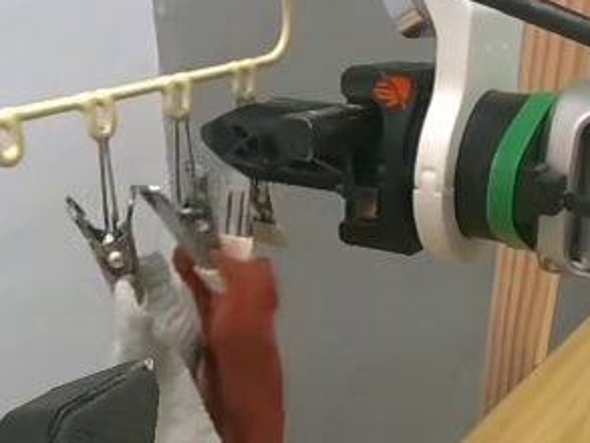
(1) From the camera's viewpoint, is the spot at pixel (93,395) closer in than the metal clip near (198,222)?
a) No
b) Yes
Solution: b) Yes
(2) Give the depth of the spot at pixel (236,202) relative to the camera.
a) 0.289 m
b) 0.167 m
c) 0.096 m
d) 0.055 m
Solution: a) 0.289 m
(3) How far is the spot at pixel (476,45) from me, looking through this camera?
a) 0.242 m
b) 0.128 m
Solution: a) 0.242 m
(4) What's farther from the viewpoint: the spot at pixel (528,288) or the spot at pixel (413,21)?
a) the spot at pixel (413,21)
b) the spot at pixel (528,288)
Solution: b) the spot at pixel (528,288)
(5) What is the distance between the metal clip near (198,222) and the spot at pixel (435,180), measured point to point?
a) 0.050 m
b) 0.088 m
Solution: b) 0.088 m
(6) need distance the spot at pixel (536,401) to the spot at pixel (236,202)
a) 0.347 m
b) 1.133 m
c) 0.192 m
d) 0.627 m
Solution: a) 0.347 m
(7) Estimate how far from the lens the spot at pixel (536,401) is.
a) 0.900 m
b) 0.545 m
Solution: b) 0.545 m
